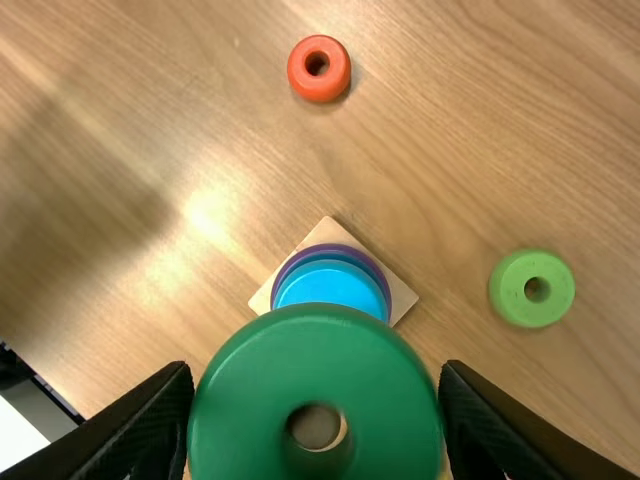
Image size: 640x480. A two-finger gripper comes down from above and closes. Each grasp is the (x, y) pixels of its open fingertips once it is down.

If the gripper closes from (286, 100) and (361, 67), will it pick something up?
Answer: Yes

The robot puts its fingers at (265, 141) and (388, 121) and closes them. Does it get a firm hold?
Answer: No

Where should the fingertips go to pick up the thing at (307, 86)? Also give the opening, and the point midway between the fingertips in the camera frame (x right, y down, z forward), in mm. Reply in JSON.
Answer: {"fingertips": [[275, 83], [364, 65]], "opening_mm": 63, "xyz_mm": [4, -118, 272]}

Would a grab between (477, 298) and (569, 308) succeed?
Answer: Yes

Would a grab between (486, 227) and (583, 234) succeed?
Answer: No

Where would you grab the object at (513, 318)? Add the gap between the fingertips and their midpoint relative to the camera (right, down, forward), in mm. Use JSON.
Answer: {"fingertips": [[506, 335], [542, 237]], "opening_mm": 72, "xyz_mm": [146, 31, 267]}

